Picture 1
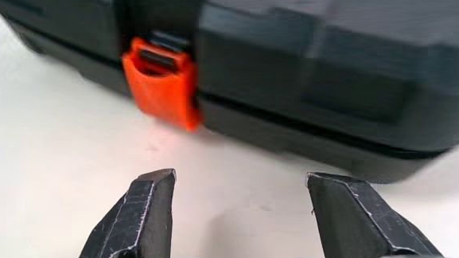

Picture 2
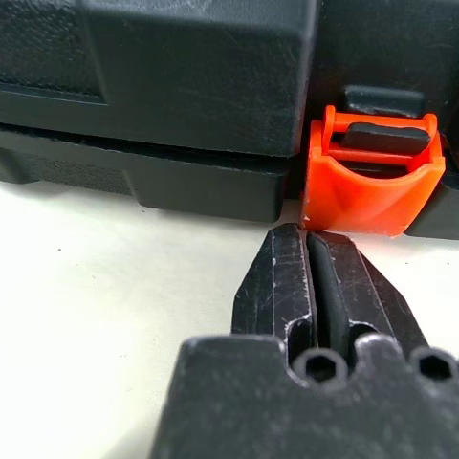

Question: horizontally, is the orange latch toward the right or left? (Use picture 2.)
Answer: Right.

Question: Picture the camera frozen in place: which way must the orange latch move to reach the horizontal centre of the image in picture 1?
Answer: Right.

